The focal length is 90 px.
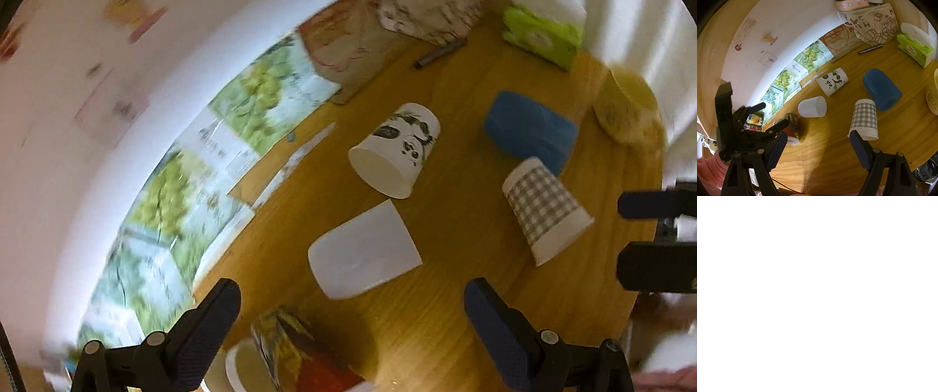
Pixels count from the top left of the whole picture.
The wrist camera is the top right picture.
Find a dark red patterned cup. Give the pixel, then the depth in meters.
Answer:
(791, 128), 0.314 meters

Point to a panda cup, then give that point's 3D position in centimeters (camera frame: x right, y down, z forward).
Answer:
(832,81), at (4.0, -7.4, 26.6)

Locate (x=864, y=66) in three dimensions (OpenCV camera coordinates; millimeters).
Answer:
(157, -140, 273)

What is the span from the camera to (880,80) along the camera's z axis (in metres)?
0.17

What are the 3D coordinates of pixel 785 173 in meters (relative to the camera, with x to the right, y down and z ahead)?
(-0.155, 0.305, 0.329)

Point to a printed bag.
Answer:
(874, 24)

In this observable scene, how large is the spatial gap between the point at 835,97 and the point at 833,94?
1.9 cm

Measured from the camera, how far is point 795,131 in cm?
31.7

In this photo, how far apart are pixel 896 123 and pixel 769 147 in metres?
0.26

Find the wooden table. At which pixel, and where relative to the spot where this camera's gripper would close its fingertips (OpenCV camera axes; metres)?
(832, 158), offset (0.038, 0.114, 0.111)

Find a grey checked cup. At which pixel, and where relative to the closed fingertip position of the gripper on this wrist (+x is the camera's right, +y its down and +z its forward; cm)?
(864,119), offset (8.9, -1.1, 4.0)

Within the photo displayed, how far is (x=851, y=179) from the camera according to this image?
18.3 centimetres

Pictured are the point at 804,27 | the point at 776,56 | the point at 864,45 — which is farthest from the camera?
the point at 776,56

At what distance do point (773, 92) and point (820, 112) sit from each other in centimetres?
39.3

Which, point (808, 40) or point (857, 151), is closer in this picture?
point (857, 151)

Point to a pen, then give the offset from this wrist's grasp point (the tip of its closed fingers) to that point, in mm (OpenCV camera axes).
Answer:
[870,49], offset (193, -254, 135)

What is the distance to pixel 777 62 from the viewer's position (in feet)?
1.25

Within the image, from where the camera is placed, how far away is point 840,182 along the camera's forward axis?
19.5cm

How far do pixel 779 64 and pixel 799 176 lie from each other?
1.644ft

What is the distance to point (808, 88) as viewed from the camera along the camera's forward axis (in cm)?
41.3

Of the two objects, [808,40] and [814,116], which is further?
[808,40]

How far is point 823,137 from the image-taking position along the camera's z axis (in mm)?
283

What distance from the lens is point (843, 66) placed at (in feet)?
1.08
